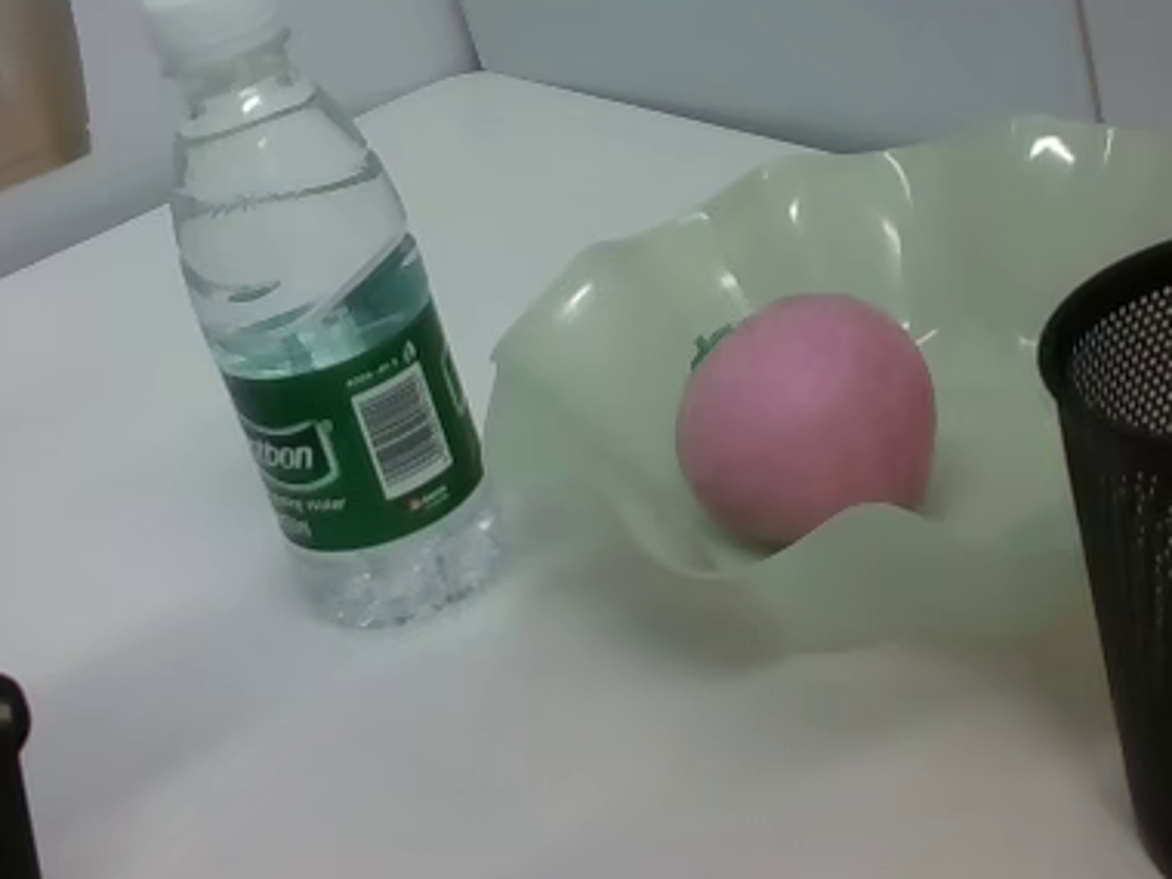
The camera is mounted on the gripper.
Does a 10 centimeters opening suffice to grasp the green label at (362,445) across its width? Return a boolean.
true
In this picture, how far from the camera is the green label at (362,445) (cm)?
around 47.3 centimeters
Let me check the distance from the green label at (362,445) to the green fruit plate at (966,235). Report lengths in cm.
around 19.2 centimeters
